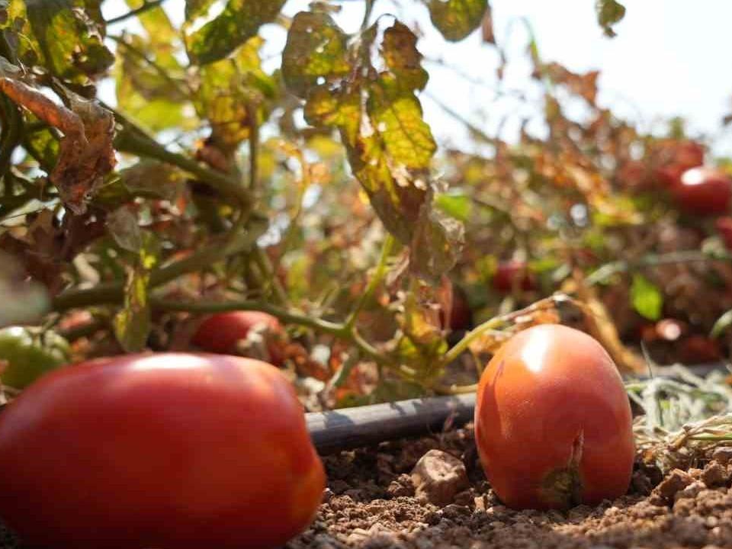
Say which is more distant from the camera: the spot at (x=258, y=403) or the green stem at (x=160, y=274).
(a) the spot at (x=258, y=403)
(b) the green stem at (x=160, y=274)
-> b
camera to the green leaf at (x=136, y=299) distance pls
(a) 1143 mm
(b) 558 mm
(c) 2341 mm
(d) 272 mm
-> b
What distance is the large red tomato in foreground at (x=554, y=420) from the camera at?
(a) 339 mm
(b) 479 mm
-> b
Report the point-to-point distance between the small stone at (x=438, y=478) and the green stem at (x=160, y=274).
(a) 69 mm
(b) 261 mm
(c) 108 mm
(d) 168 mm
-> d
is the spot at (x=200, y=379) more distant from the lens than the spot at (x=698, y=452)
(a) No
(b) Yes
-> a
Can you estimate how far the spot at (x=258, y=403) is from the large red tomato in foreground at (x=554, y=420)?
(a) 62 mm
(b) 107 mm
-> b
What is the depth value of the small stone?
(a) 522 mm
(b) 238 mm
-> a
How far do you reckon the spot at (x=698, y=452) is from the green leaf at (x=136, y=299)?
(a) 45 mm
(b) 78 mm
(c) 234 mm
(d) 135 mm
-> c
